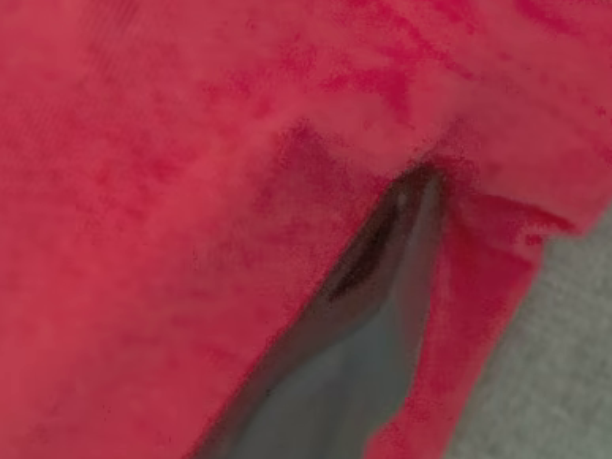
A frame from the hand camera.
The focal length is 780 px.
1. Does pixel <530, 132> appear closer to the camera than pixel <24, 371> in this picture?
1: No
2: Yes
2
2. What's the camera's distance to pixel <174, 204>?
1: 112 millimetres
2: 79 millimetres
1
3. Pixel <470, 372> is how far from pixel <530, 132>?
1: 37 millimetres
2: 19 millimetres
1
